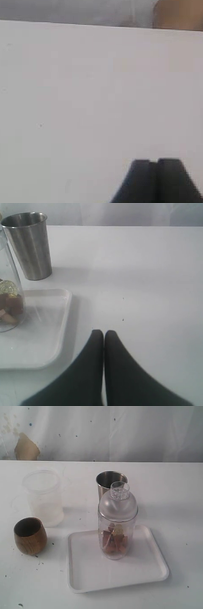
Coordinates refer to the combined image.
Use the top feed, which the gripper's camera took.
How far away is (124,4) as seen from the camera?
769 mm

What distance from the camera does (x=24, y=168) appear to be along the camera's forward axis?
16.92 inches

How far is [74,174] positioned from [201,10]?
0.44 meters

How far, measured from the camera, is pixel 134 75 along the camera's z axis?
589 mm

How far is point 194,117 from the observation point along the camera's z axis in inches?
19.62

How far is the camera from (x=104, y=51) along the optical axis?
655 millimetres

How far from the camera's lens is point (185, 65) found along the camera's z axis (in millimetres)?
614

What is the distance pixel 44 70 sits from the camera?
23.80 inches

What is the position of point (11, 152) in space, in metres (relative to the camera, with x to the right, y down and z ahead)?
(-0.088, 0.050, 0.451)

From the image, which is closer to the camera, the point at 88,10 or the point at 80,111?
the point at 80,111

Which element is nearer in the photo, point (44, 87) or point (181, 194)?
point (181, 194)

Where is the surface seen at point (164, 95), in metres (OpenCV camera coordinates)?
(0.078, -0.007, 0.541)

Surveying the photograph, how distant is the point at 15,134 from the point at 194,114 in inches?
7.85

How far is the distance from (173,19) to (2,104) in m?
0.37

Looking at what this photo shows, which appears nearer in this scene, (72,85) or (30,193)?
(30,193)

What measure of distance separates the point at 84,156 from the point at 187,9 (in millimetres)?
410

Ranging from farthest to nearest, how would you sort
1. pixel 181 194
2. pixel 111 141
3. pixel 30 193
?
1. pixel 111 141
2. pixel 30 193
3. pixel 181 194

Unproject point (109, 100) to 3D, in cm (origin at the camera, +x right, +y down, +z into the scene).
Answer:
(1.0, -0.2, 53.5)

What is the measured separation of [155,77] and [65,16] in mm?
283

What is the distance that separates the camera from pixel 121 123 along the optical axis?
1.612 ft

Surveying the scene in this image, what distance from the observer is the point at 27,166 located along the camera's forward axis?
43.4 cm

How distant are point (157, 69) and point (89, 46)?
0.413 ft

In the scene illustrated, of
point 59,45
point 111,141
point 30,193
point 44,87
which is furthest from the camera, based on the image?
point 59,45
